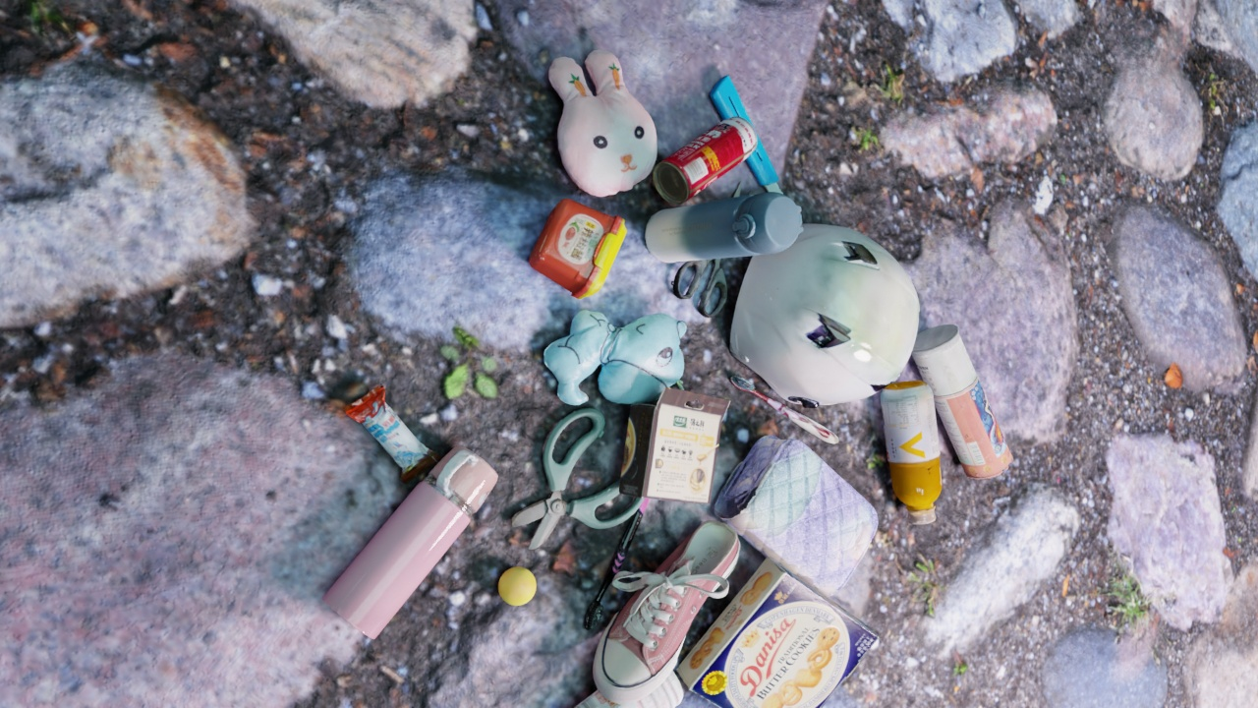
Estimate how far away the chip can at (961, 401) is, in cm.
124.7
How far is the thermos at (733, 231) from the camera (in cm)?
96.9
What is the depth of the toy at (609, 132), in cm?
99.6
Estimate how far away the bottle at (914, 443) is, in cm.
120.8
